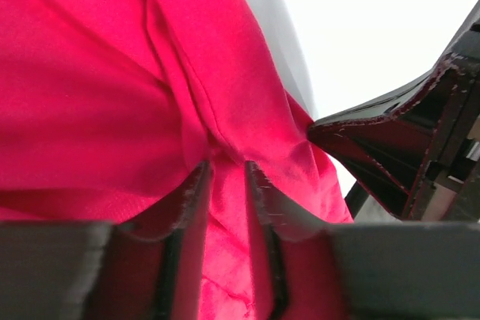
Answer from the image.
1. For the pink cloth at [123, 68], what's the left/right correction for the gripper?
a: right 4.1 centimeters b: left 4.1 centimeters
b
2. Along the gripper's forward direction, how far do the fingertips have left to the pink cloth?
1.8 centimeters
